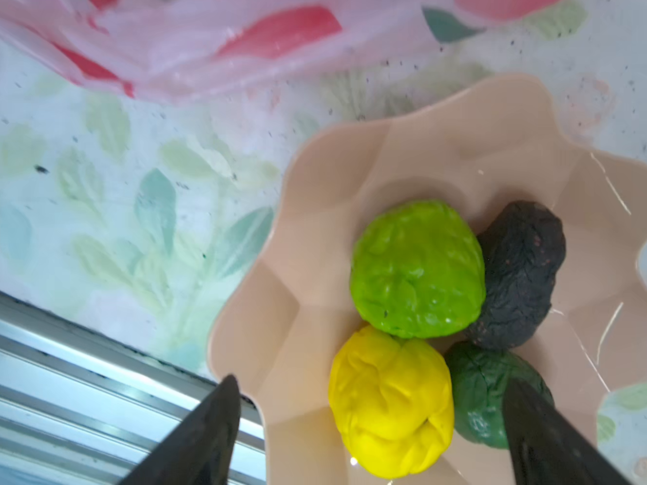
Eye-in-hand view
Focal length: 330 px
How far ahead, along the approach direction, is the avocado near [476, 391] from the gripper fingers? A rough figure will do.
It's 2 in.
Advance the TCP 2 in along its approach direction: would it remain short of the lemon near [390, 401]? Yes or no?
No.
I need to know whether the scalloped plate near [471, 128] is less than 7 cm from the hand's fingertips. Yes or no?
No.
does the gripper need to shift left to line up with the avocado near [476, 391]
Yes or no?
No.
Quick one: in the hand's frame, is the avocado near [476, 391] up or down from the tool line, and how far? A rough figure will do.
Shift 3 in down.
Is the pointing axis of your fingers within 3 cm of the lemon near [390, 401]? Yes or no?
No.
